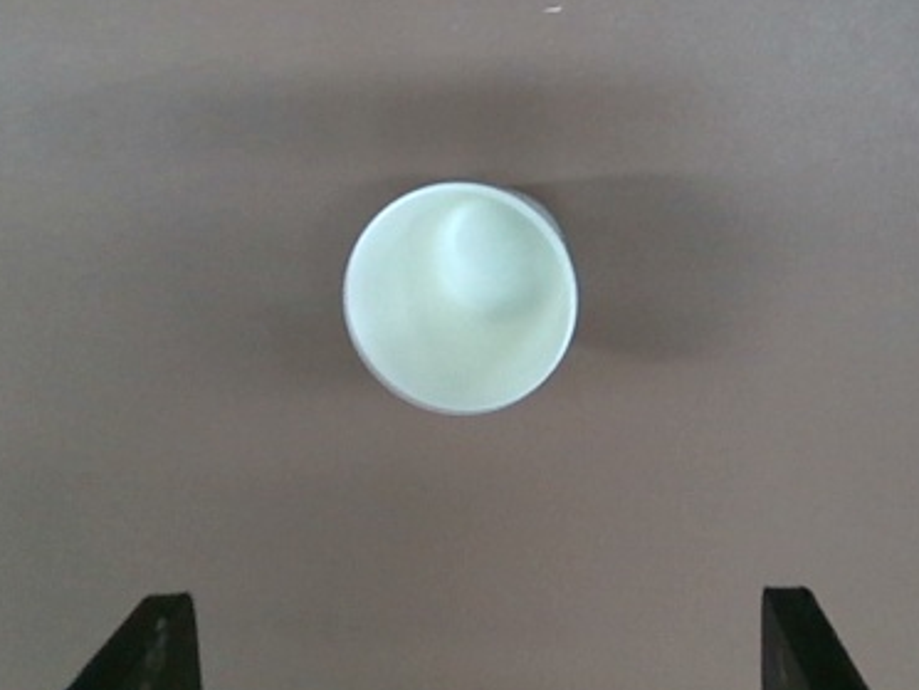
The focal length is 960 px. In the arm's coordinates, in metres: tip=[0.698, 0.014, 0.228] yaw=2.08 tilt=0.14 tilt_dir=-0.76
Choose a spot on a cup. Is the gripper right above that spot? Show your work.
Cup: at (463, 290)
Where the gripper would land: (588, 312)
Error right in the picture ≈ -0.047 m
Error up in the picture ≈ 0.012 m
Picture right, in the arm's axes = (cos(yaw), sin(yaw)) = (cos(2.08), sin(2.08)) = (-0.487, 0.873)
Picture up, in the arm's axes = (-sin(yaw), cos(yaw)) = (-0.873, -0.487)
Move = error right * picture right + error up * picture up = -0.047 * (-0.487, 0.873) + 0.012 * (-0.873, -0.487) = (0.012, -0.047) m
New position = tip + move = (0.698, 0.014) + (0.012, -0.047) = (0.710, -0.033) m
Length of the move = sqrt(0.012^2 + (-0.047)^2) = 0.049 m
Lined up (within 0.02 m)? 0.049 >= 0.02, so no
